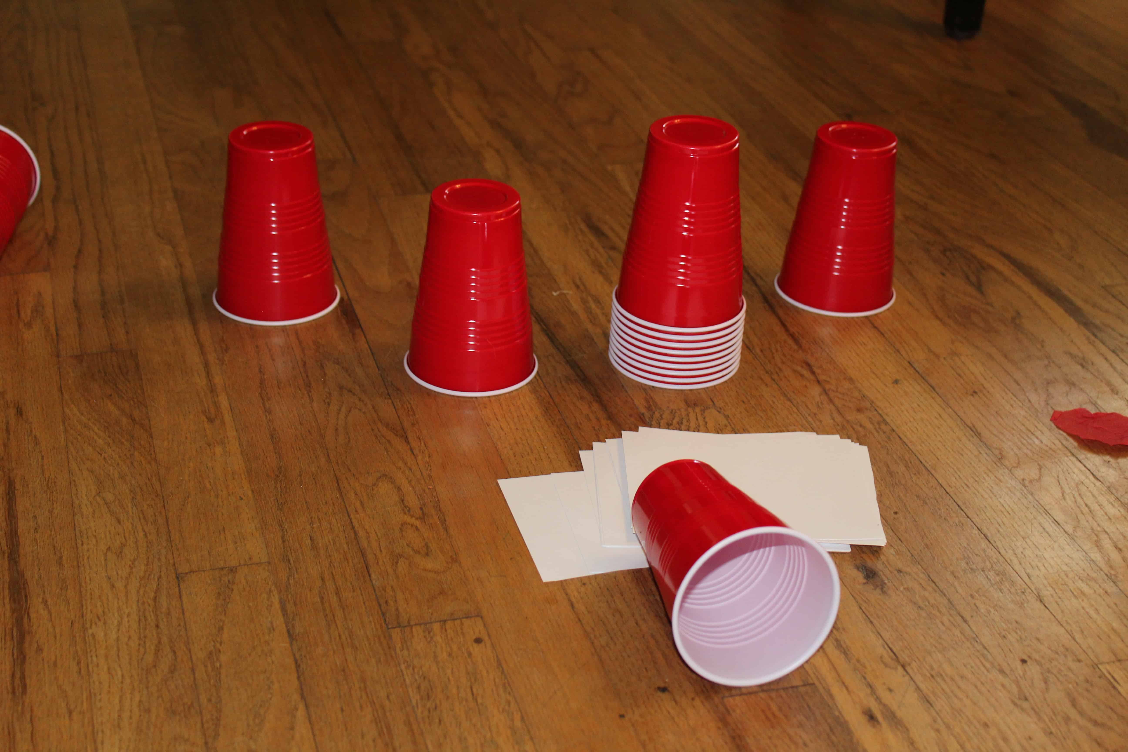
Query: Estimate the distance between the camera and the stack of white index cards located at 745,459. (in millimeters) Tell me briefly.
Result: About 1136 mm from the camera.
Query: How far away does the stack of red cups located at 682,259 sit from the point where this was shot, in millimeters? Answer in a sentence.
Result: It's about 1169 mm away.
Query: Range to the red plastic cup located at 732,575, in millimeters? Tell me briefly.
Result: Estimated at 1023 mm.
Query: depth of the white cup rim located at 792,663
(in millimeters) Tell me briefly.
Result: About 966 mm from the camera.
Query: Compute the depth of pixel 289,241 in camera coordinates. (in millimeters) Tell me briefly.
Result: Somewhere near 1232 mm.
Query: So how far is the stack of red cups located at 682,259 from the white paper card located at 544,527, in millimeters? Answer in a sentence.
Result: That's roughly 213 mm.
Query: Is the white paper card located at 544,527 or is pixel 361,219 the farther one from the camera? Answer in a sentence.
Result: That would be pixel 361,219.
